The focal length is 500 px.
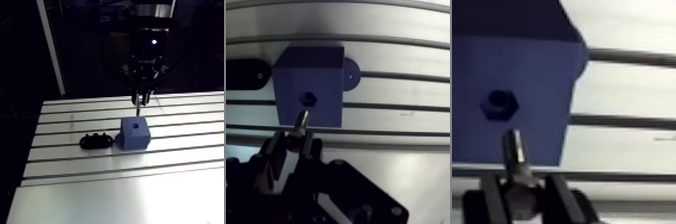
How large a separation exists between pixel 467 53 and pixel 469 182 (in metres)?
0.15

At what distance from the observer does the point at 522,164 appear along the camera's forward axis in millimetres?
191

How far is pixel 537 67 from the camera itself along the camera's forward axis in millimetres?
241

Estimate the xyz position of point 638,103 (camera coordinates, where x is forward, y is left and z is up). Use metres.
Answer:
(0.346, -0.052, 0.006)

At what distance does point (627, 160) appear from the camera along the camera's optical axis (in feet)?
1.22

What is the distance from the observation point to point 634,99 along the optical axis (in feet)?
1.13

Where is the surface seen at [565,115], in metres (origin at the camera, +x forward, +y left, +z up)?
(0.257, -0.001, -0.002)

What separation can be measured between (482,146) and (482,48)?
56 millimetres

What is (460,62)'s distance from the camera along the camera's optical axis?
0.23 meters

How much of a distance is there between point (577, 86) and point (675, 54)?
2.81 inches

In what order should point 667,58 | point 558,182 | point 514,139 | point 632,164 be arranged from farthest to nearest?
point 632,164 > point 667,58 > point 514,139 > point 558,182

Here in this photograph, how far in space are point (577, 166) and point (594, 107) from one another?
2.01 inches

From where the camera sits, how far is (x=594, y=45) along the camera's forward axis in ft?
1.04

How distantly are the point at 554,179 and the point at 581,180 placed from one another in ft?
0.68

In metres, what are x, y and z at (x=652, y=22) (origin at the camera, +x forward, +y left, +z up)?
(0.316, -0.059, 0.058)

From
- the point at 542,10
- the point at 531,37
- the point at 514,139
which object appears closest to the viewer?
the point at 514,139

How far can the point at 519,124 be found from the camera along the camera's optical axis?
25.6 centimetres

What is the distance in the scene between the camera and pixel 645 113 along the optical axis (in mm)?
352

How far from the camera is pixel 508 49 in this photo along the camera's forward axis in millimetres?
233

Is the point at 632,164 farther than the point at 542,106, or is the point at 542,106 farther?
the point at 632,164

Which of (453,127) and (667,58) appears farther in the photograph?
(667,58)

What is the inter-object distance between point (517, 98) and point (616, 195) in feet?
0.57

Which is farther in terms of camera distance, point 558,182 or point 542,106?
point 542,106
